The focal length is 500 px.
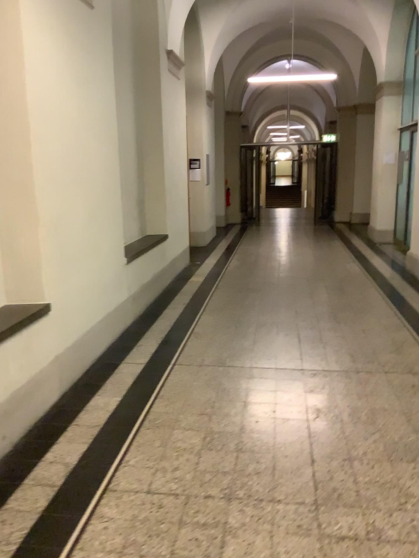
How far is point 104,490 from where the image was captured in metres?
2.46

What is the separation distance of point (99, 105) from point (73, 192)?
1.01 metres

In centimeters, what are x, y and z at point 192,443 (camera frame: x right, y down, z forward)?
(-10, 94, 288)

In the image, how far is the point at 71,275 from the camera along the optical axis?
368cm

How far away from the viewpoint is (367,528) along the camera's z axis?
2194 mm

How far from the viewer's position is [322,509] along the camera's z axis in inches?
91.1

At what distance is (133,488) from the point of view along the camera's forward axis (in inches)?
97.9

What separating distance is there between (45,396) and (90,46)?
2.71 meters

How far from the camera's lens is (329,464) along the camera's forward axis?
2655mm

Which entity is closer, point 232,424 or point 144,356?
point 232,424

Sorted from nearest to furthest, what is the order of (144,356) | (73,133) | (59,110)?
(59,110), (73,133), (144,356)

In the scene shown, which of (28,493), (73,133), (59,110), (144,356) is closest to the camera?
(28,493)

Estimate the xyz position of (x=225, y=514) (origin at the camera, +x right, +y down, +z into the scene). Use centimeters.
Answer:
(7, 106, 229)

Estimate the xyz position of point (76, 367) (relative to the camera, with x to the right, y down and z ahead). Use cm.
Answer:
(-102, 68, 385)

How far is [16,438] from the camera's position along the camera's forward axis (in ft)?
9.66

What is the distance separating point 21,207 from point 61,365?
3.78 feet

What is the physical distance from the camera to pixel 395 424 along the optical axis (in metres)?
3.04

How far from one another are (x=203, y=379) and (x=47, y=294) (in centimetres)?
129

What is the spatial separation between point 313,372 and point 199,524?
1.86 meters

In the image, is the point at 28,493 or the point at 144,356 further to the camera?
the point at 144,356

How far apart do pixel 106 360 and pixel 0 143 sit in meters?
1.92

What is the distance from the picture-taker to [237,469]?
2.63 m
